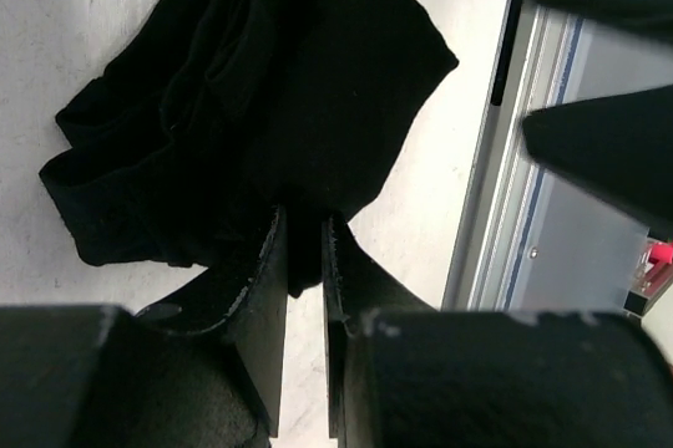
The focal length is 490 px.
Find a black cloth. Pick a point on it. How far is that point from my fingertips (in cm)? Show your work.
Where the fingertips would meet: pixel (308, 215), depth ≈ 14.9 cm
Black cloth: pixel (273, 81), depth ≈ 13.9 cm
Ahead = object depth - fingertip depth = 13.9 - 14.9 = -1.0 cm
Right of the fingertips ≈ -1.0 cm
Down from the fingertips ≈ -3.9 cm
Total distance = √(ahead² + right² + down²) = √((-1.0)² + (-1.0)² + (-3.9)²) = 4.1 cm
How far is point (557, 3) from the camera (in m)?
0.078
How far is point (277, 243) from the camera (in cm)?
11.1
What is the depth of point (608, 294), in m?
0.634
